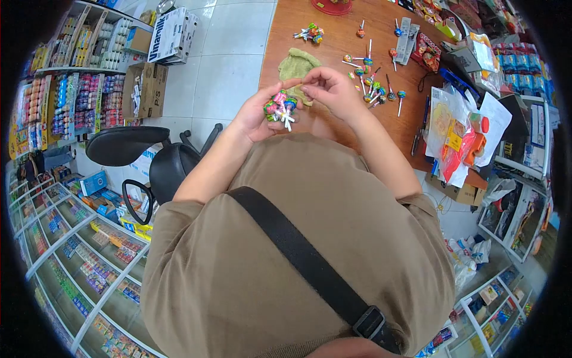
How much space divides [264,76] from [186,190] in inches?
14.32

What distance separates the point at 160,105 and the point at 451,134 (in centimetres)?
176.5

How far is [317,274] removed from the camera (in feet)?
0.428

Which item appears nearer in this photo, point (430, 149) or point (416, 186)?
point (416, 186)

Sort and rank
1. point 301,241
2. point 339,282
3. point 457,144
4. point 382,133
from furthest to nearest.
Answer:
1. point 457,144
2. point 382,133
3. point 301,241
4. point 339,282

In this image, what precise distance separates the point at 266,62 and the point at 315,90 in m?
0.279

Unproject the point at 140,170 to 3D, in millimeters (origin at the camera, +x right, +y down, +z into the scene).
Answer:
(-1326, 4, 1266)

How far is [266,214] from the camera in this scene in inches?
6.63

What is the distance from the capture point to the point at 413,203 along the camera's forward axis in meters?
0.260

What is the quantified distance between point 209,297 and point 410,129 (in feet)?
2.123

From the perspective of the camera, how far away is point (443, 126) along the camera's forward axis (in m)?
0.387

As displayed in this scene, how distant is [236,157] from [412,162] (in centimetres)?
57.3

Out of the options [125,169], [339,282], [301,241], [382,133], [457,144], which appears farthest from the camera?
[125,169]

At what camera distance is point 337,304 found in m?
0.112

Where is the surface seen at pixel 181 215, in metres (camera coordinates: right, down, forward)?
(-0.164, 0.071, 0.245)

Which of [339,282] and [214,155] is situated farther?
[214,155]

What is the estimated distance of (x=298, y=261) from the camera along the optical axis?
0.138m

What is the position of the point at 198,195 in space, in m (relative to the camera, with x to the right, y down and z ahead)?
(-0.155, 0.044, 0.292)

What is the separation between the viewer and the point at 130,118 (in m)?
1.049

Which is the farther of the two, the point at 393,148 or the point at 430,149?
the point at 430,149

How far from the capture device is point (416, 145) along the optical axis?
50.6 centimetres

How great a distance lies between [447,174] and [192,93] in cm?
162.2

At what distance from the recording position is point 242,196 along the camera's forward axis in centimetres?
18.9
